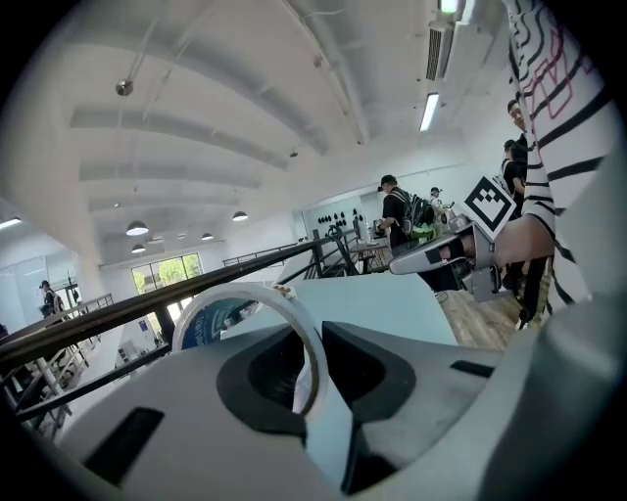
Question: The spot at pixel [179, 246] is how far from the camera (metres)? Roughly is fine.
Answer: About 4.75m

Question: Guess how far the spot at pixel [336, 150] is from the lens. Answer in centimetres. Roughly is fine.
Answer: About 410cm

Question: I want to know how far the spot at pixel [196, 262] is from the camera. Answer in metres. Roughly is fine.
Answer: About 5.59m

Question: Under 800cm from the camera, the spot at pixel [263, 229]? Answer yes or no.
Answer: Yes

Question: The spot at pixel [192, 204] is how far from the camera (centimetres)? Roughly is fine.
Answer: About 422cm

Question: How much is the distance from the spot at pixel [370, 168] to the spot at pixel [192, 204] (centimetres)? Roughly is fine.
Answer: About 594cm

